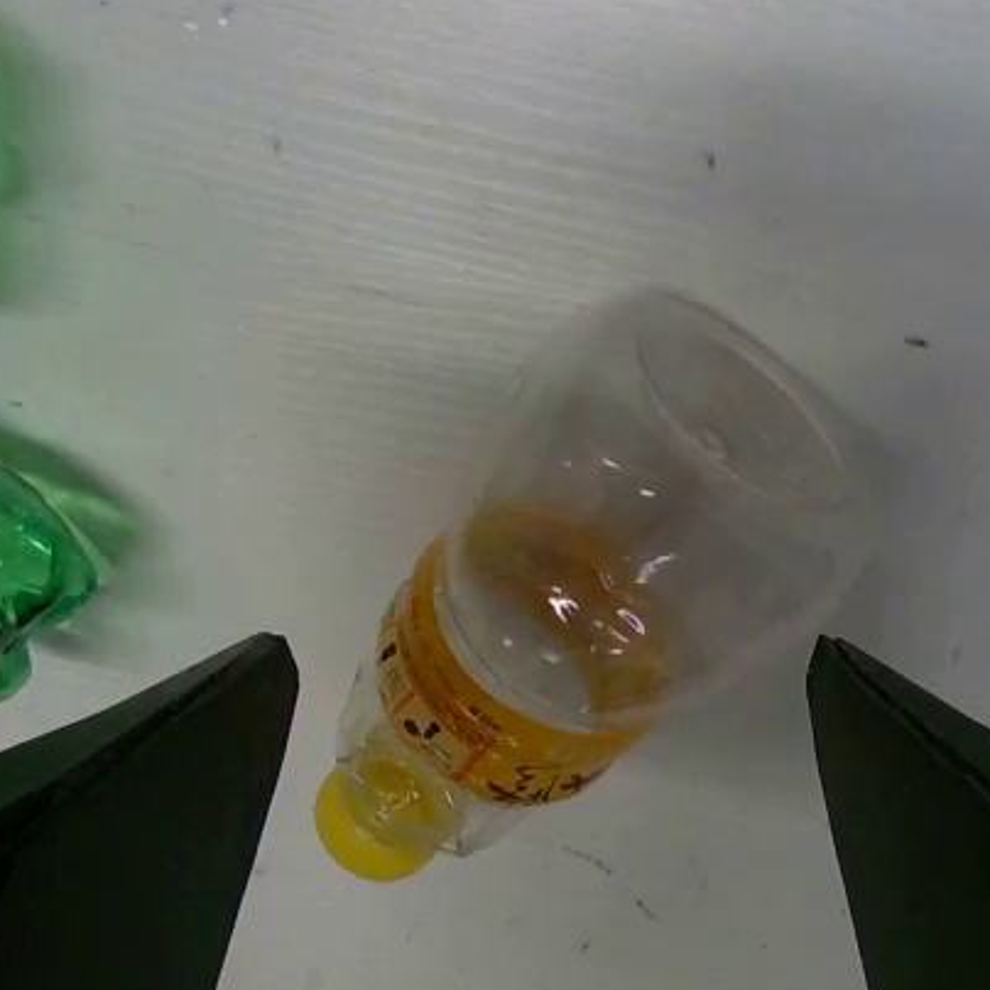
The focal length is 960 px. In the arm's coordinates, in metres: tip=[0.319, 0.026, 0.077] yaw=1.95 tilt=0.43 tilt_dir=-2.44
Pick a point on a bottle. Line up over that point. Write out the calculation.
Bottle: pixel (657, 525)
Going straight down, the gripper lands at: (589, 540)
Error right in the picture ≈ 0.012 m
Error up in the picture ≈ -0.003 m
Picture right, in the arm's axes = (cos(yaw), sin(yaw)) = (cos(1.95), sin(1.95)) = (-0.370, 0.929)
Picture up, in the arm's axes = (-sin(yaw), cos(yaw)) = (-0.929, -0.370)
Move = error right * picture right + error up * picture up = 0.012 * (-0.370, 0.929) + (-0.003) * (-0.929, -0.370) = (-0.002, 0.012) m
Goal = tip + move = (0.319, 0.026) + (-0.002, 0.012) = (0.317, 0.038) m
Distance to move = sqrt((-0.002)^2 + 0.012^2) = 0.012 m
Lined up before the move (within 0.02 m)? 0.012 < 0.02, so yes
